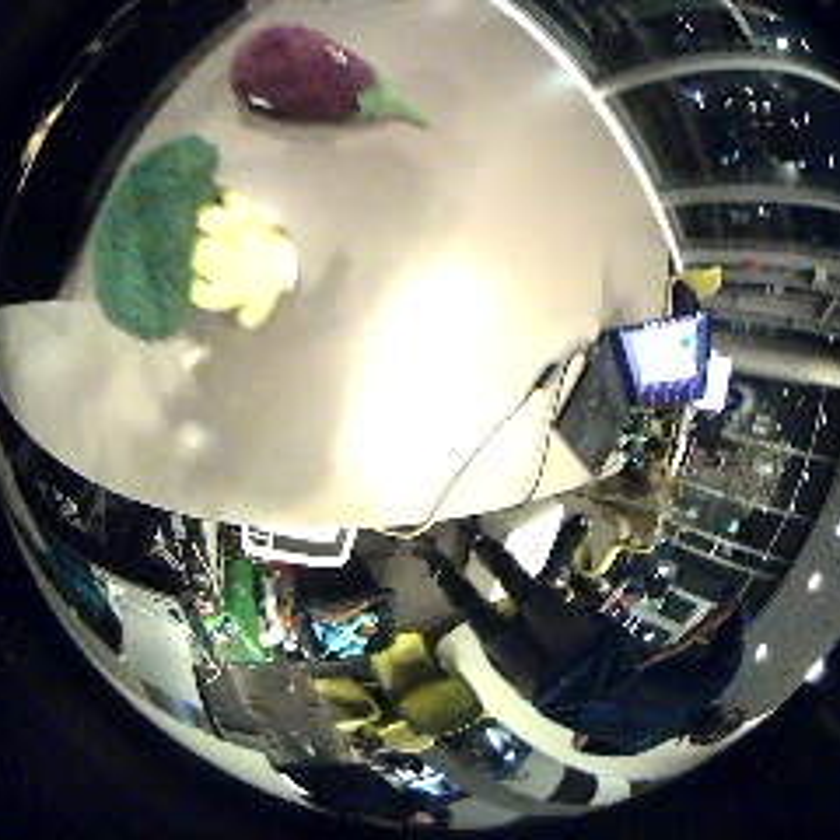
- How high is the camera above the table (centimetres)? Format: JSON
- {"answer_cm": 26.0}
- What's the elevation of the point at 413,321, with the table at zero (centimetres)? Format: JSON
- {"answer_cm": 0.0}
